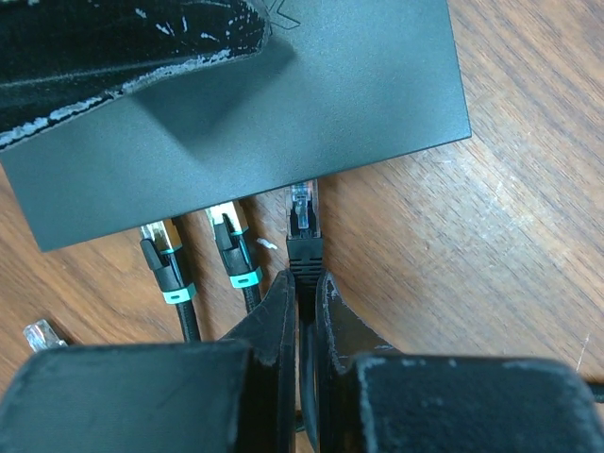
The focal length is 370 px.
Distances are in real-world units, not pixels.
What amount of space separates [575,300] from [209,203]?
0.14 metres

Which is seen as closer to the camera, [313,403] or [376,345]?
[376,345]

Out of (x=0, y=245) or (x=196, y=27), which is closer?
(x=196, y=27)

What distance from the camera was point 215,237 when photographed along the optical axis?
13.7 cm

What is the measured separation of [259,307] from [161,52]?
2.67 inches

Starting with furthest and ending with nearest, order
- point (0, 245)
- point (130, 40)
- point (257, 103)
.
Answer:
point (0, 245), point (257, 103), point (130, 40)

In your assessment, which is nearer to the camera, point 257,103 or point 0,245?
point 257,103

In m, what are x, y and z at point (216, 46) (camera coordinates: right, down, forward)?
(-0.022, -0.044, 0.086)

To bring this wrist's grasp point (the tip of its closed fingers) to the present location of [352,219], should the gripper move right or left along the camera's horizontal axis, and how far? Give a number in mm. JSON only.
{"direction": "right", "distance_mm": 18}

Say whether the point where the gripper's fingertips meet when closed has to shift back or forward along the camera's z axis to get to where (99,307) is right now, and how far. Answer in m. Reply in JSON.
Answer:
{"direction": "forward", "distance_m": 0.024}

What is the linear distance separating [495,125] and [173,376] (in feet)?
0.43

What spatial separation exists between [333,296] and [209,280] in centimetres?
6.8

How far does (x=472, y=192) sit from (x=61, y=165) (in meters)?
0.15

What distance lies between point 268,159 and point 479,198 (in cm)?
7.8

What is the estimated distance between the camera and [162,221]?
13.9 cm

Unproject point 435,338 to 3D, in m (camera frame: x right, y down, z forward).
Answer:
(0.052, 0.043, 0.151)

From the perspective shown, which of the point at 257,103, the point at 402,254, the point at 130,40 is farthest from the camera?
the point at 402,254

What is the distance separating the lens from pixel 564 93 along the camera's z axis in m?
0.12

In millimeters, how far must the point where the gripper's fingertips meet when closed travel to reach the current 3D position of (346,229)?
25

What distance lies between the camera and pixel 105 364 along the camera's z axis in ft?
0.11

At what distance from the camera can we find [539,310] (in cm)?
14.2

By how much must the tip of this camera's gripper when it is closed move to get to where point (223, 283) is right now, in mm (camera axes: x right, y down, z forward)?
(-36, 4, 10)

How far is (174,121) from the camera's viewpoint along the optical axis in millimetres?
118

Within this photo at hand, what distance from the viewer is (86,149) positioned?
12.5 cm

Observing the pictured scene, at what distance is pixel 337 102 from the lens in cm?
10.9

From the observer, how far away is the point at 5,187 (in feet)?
0.54

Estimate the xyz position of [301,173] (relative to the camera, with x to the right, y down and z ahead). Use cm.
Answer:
(-0.3, -1.8, 11.6)
